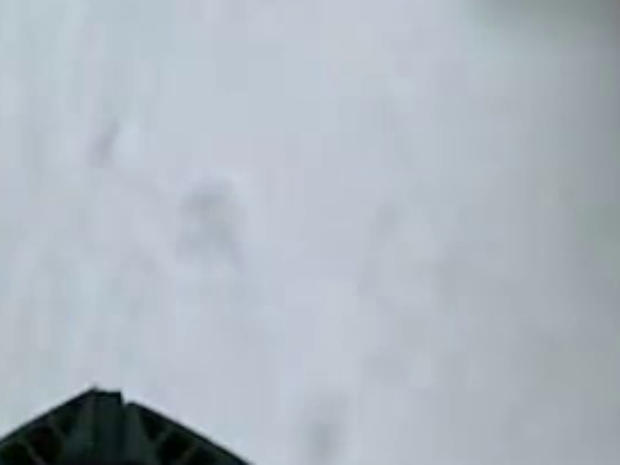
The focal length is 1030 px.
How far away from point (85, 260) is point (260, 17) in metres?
0.08

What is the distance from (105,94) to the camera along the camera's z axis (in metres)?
0.27

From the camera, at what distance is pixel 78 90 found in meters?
0.27

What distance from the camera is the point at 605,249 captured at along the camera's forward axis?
260 mm

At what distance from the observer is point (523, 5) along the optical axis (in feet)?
0.91

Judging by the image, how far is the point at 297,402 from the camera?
0.25 meters

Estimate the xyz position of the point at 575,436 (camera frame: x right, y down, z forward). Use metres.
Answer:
(0.061, 0.048, 0.248)

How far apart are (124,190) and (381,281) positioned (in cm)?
6.9

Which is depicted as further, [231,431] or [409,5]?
[409,5]

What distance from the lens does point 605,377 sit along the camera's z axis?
252 mm

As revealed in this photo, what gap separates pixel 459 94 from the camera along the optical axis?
0.27 meters

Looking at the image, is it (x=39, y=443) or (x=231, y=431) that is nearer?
(x=39, y=443)

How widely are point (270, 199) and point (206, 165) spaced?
0.061ft

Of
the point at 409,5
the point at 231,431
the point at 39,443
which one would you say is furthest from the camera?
the point at 409,5

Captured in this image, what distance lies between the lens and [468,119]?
267 millimetres

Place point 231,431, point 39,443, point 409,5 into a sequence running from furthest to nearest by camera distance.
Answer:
1. point 409,5
2. point 231,431
3. point 39,443

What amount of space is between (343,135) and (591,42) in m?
0.07

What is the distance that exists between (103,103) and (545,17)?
115 millimetres

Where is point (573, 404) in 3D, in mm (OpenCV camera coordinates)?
(61, 40, 250)

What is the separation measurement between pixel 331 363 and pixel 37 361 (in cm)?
7.2

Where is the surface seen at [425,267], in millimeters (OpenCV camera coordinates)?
(28, 9, 257)

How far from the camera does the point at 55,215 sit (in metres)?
0.26

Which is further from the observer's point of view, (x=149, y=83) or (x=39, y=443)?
(x=149, y=83)
